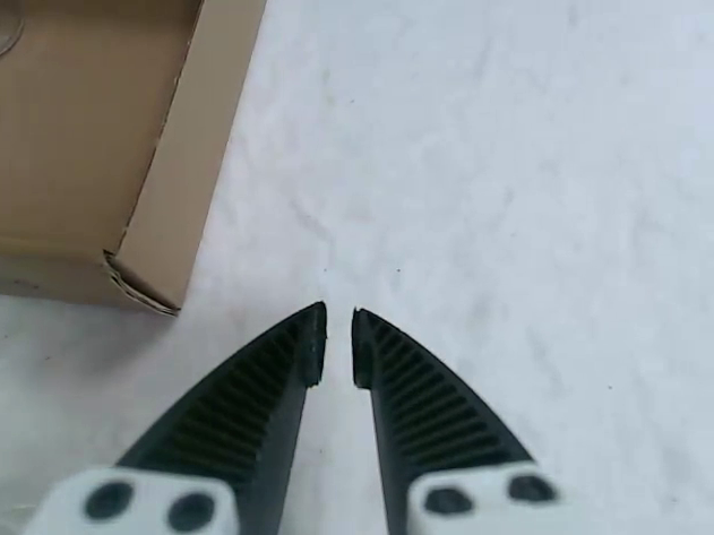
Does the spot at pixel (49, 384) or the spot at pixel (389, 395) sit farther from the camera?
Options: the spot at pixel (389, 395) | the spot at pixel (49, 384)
the spot at pixel (49, 384)
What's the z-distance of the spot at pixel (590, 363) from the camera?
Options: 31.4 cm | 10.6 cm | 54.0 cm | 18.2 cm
18.2 cm
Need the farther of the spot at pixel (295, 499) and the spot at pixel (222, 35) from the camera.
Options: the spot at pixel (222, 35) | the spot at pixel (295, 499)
the spot at pixel (222, 35)
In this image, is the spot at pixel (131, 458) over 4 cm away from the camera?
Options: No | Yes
Yes
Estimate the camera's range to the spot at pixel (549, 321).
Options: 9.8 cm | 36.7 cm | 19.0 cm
19.0 cm
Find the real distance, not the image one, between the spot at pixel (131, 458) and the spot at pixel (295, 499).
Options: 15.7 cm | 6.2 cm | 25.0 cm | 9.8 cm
9.8 cm
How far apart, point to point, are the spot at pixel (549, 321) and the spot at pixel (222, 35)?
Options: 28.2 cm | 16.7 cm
16.7 cm
